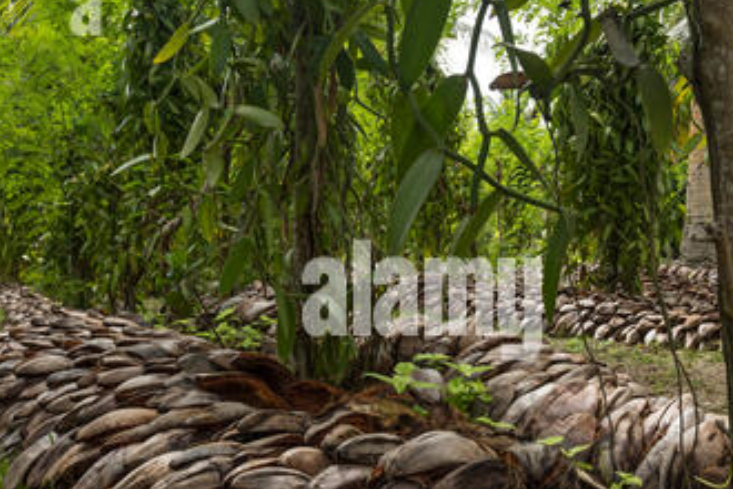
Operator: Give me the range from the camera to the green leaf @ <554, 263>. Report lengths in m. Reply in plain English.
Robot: Somewhere near 1.08 meters.
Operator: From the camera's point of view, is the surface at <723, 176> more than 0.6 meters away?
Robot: Yep
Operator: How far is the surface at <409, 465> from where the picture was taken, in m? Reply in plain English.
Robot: 1.55 meters or so.
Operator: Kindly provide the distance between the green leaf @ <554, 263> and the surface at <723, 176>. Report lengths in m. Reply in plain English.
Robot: approx 0.37 meters
